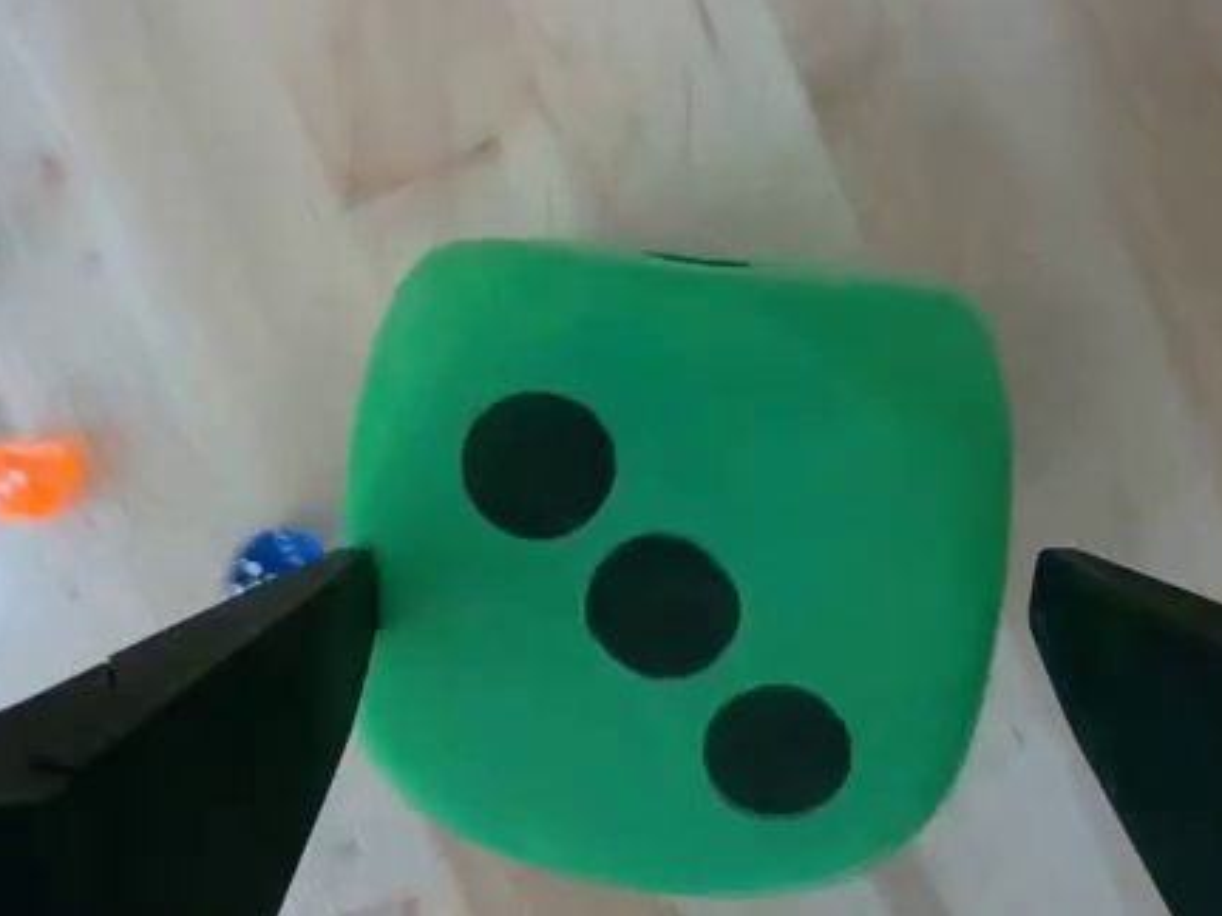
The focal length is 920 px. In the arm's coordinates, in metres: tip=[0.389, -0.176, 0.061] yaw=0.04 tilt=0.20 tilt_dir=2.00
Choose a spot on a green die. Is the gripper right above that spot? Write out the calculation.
Green die: at (676, 571)
Spot straight below the gripper: (711, 582)
Offset right in the image ≈ -0.004 m
Offset up in the image ≈ 0.003 m
Image right, in the arm's axes = (cos(yaw), sin(yaw)) = (cos(0.04), sin(0.04)) = (0.999, 0.040)
Image up, in the arm's axes = (-sin(yaw), cos(yaw)) = (-0.040, 0.999)
Move = offset right * image right + offset up * image up = -0.004 * (0.999, 0.040) + 0.003 * (-0.040, 0.999) = (-0.004, 0.003) m
Goal = tip + move = (0.389, -0.176) + (-0.004, 0.003) = (0.385, -0.173) m
Length of the move = sqrt((-0.004)^2 + 0.003^2) = 0.005 m
Lined up (within 0.02 m)? 0.005 < 0.02, so yes
